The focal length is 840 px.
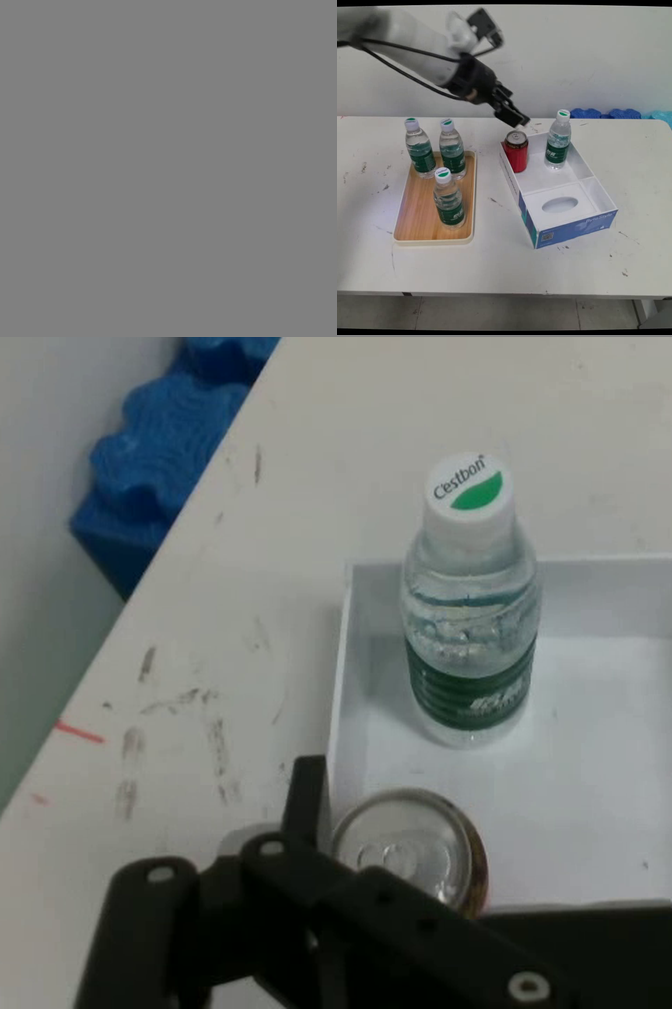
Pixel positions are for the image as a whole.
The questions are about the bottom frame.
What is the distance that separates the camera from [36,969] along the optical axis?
42.9 cm

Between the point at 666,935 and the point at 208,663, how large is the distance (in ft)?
1.319

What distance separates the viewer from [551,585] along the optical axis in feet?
1.350

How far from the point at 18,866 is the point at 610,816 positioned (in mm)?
304

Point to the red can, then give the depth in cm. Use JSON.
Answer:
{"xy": [409, 852], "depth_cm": 30.3}

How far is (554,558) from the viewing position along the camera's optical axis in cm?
39.3

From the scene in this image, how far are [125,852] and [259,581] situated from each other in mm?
175

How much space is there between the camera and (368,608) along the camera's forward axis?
44.6 centimetres

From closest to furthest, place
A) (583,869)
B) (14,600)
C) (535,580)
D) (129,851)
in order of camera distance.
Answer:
(535,580)
(583,869)
(129,851)
(14,600)

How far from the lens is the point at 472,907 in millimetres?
300

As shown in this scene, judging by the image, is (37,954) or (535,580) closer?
(535,580)

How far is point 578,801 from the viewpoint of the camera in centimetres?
41.7

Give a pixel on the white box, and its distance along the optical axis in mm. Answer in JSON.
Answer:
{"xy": [603, 757], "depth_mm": 424}

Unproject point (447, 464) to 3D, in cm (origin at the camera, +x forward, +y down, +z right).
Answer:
(28.7, -7.1, 3.8)

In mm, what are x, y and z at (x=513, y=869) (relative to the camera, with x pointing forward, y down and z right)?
(408, 95, 86)

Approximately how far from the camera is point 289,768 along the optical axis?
0.455m

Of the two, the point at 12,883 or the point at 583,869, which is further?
the point at 12,883

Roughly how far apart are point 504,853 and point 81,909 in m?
0.214

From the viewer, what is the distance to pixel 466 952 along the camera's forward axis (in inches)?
3.93
